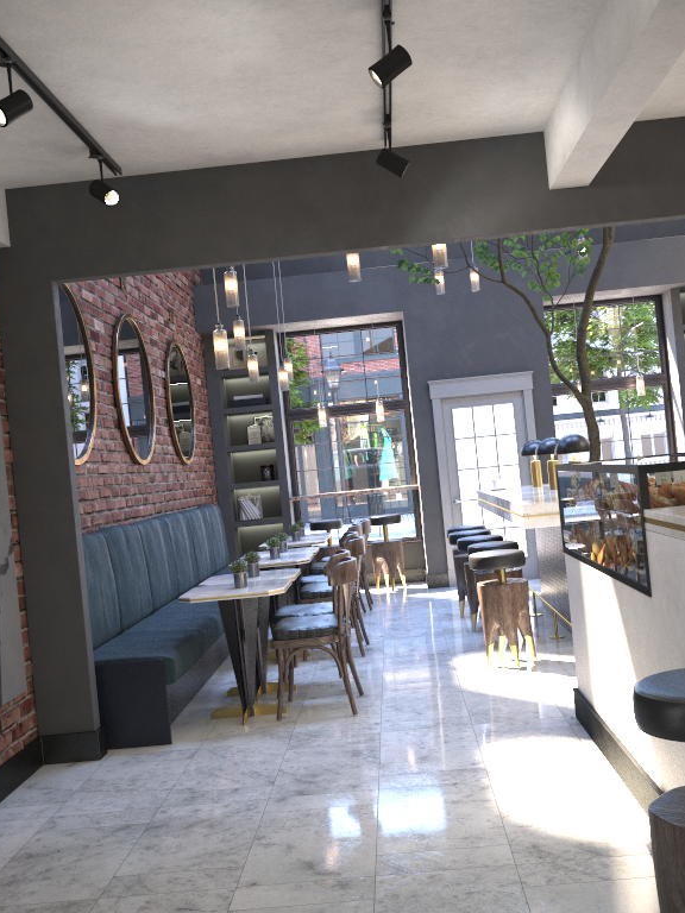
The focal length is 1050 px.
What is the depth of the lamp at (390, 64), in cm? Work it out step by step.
Endpoints: (373, 80), (407, 51)
Real size ≈ 15.9 cm
Size in pixels = √((407 − 373)² + (80 − 51)²) = 45 px
Distance = focal length × real size ÷ size in pixels = 1050 × 15.9 ÷ 45 = 371.0 cm
